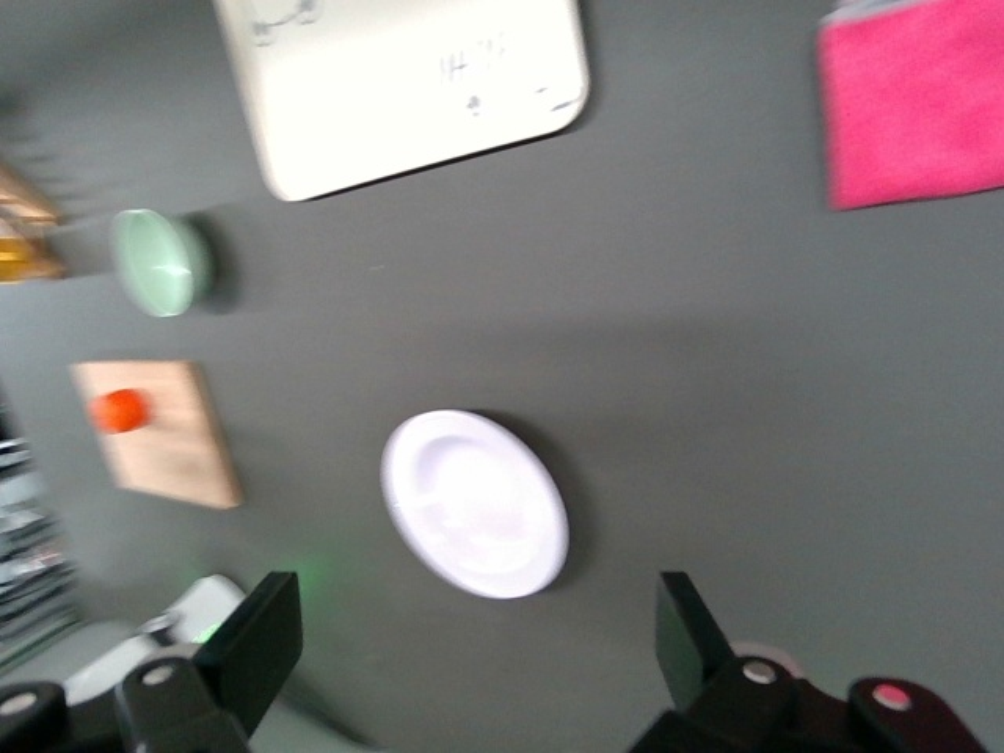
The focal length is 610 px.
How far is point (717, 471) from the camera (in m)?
0.51
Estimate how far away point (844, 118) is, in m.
0.37
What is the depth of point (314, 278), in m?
0.69
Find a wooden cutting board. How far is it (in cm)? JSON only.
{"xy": [176, 458], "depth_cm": 98.8}
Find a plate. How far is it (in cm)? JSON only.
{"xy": [476, 505], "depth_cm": 66.6}
